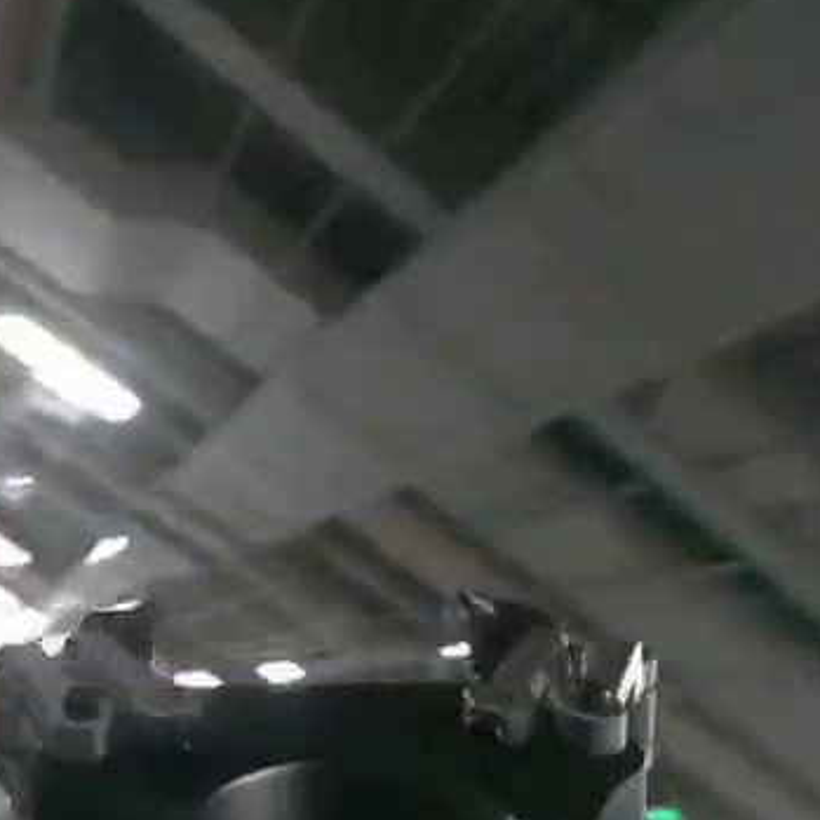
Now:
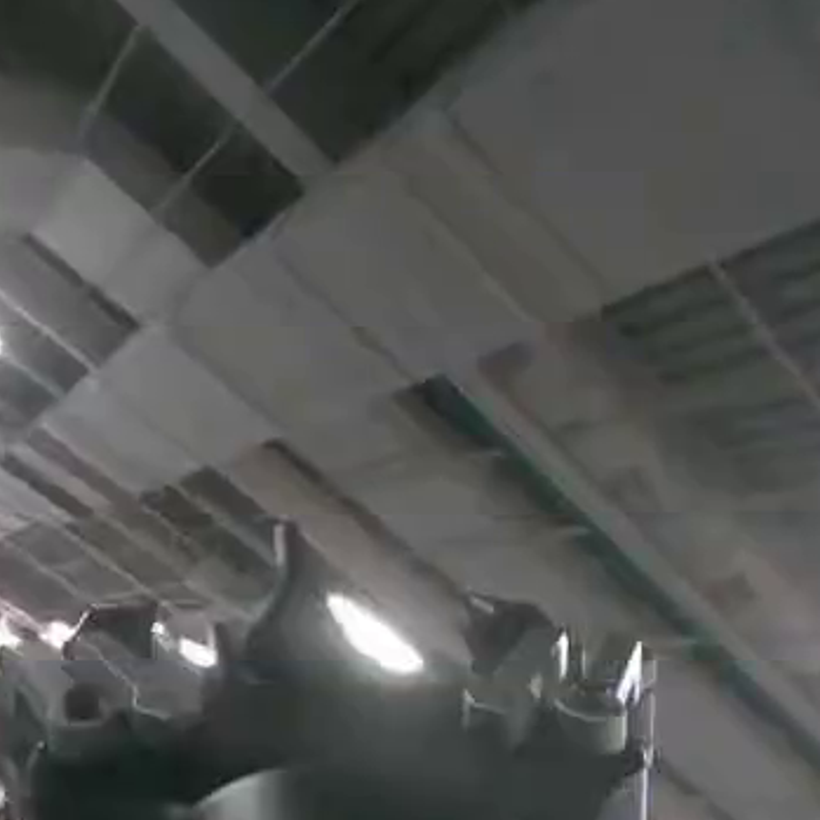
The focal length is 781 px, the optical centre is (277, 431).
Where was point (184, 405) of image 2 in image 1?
[310, 456]
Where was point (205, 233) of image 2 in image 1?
[322, 291]
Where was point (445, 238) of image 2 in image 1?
[570, 279]
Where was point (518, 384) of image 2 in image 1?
[656, 418]
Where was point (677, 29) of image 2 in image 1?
[808, 54]
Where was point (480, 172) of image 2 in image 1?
[603, 212]
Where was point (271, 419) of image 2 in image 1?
[394, 466]
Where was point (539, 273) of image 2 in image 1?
[673, 307]
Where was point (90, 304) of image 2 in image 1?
[214, 364]
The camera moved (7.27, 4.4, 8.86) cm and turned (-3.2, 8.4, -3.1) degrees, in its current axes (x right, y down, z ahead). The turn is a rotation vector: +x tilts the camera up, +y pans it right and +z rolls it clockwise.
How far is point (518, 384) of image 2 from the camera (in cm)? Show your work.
In image 1: (656, 418)
Lens distortion: small
With the camera's turn undone = (656, 418) rotated by (3.2, -8.4, 3.1) degrees = (525, 393)
Parallax in y = 393 - 384 = 9 px, too small to triangulate
Depth ~ 446.5 cm
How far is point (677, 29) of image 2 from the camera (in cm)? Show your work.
In image 1: (808, 54)
Lens distortion: too large to triangulate
Depth ~ 224.0 cm
